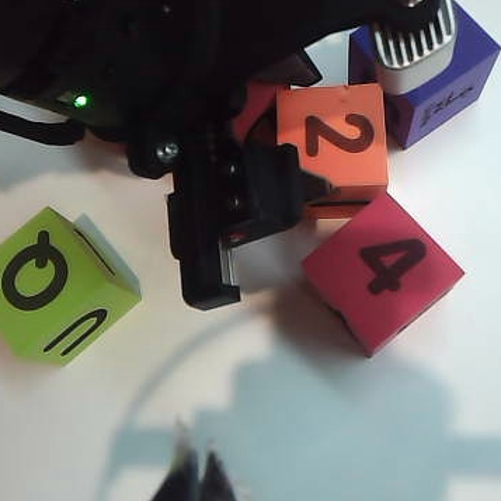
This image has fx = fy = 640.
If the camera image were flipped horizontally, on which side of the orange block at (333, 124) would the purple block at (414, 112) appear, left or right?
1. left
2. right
1
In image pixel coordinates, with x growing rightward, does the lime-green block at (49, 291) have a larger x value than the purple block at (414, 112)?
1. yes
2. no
2
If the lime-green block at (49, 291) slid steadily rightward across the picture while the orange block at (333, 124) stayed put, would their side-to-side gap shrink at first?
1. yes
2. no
1
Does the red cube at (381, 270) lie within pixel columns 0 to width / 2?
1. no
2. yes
1
